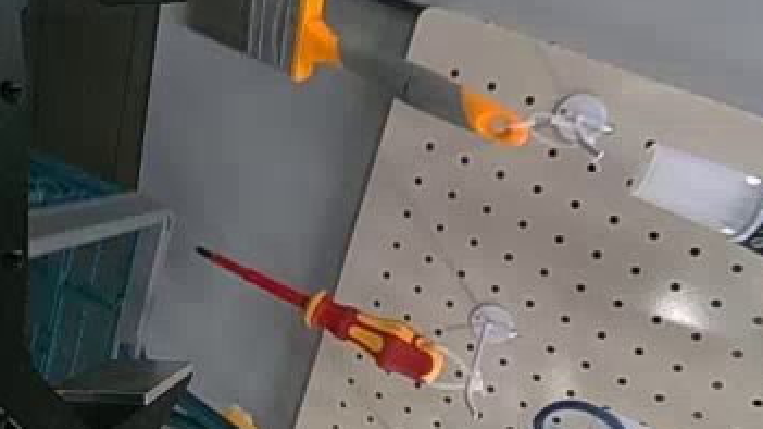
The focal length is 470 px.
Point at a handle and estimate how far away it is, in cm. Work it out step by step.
Pixel: (403, 351)
Endpoints: (308, 303), (441, 369)
Apparent span = √((441 - 308)² + (369 - 303)²) = 148 px
Physical span ≈ 10.0 cm
Depth = focal length · physical span / apparent span = 470 · 10.0 / 148 = 31.8 cm
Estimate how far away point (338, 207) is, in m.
0.432
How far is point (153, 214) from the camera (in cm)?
31.8
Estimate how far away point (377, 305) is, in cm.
40.8
